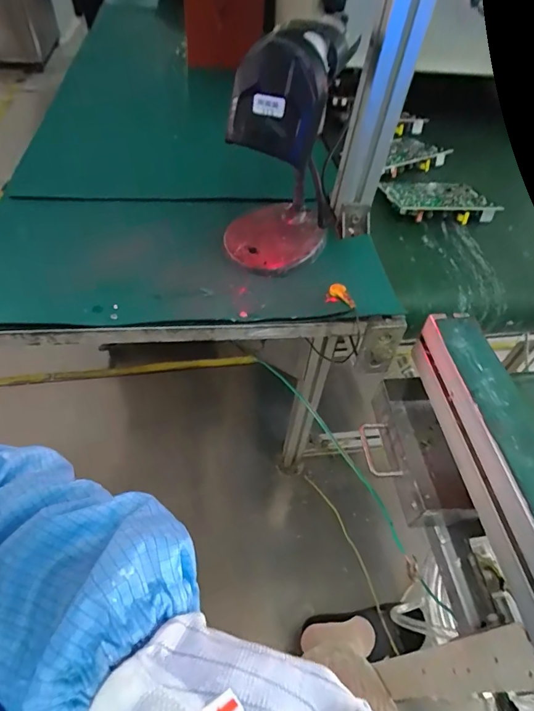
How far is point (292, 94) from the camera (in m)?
0.343
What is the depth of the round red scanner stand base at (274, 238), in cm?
51.4
